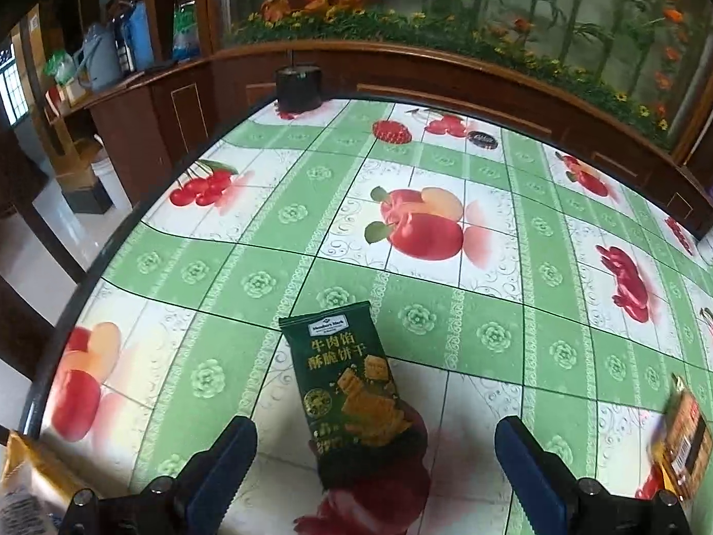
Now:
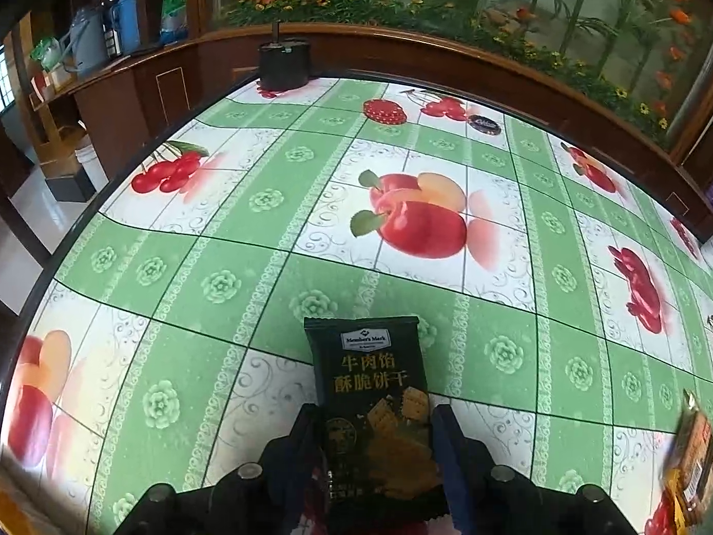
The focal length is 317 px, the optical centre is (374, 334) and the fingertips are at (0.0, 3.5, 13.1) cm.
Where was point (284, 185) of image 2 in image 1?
[307, 200]
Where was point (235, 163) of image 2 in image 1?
[263, 181]
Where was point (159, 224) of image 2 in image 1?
[199, 233]
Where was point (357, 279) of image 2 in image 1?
[371, 277]
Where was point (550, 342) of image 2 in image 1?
[535, 327]
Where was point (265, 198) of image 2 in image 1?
[291, 212]
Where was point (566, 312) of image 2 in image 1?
[552, 303]
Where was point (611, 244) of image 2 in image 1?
[599, 244]
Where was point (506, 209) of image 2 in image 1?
[499, 216]
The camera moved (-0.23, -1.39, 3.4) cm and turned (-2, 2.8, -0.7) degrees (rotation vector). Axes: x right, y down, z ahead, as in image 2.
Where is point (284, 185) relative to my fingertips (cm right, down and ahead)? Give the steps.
Match in image 1: (307, 200)
Lens distortion: too large to triangulate
Depth by eye ≈ 18.3 cm
Right of the camera ≈ -5.9 cm
Down from the camera ≈ -9.7 cm
Offset = (right, down, depth) - fingertips = (-5.9, -9.7, 18.3) - (0.0, 3.5, 13.1) = (-5.9, -13.2, 5.2) cm
Would closing now pinch that exact spot? no
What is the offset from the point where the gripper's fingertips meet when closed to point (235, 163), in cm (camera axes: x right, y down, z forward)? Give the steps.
Match in image 1: (263, 181)
Lens distortion: too large to triangulate
Depth by eye ≈ 19.1 cm
Right of the camera ≈ -10.2 cm
Down from the camera ≈ -12.5 cm
Offset = (right, down, depth) - fingertips = (-10.2, -12.5, 19.1) - (0.0, 3.5, 13.1) = (-10.2, -16.0, 6.0) cm
Would closing now pinch that exact spot? no
